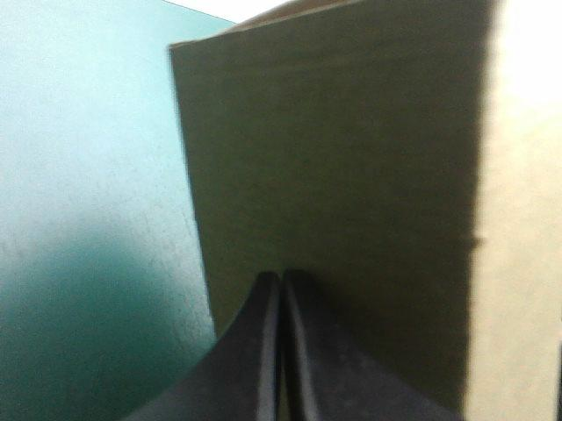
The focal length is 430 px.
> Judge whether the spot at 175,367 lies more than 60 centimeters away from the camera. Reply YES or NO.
NO
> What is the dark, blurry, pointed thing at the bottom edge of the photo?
It appears to be the fingers of the gripper.
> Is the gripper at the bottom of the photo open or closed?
The gripper looks closed, or very nearly so.
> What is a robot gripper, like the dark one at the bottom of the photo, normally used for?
It is used for grasping and holding objects.
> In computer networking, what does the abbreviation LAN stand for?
Local area network
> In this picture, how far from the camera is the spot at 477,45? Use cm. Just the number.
7.2
